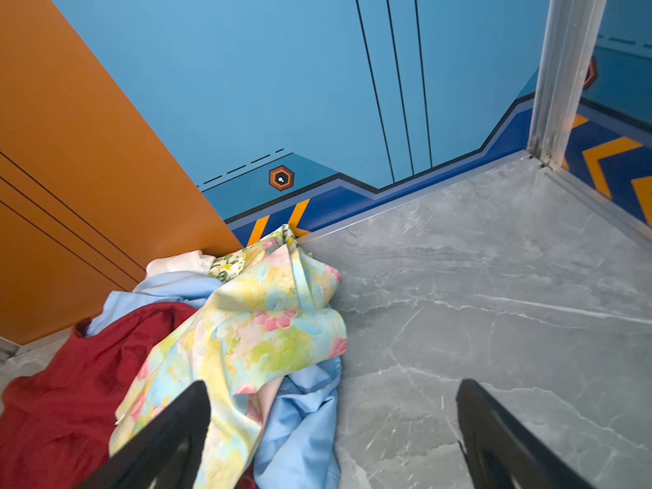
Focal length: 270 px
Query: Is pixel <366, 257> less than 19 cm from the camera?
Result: No
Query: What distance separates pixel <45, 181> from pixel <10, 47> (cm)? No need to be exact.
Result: ~18 cm
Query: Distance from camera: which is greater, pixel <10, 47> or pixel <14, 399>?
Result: Pixel <14, 399>
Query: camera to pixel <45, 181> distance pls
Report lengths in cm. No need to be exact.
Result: ~43 cm
